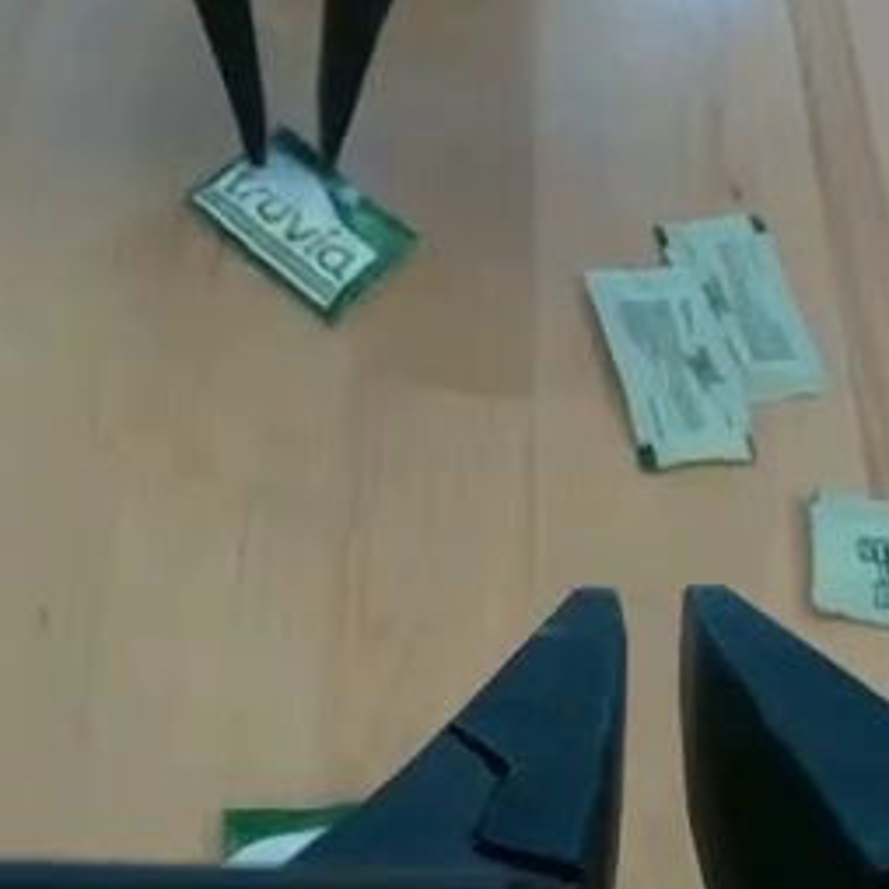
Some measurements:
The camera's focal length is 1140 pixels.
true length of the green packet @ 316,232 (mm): 51
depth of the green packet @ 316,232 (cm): 29.9
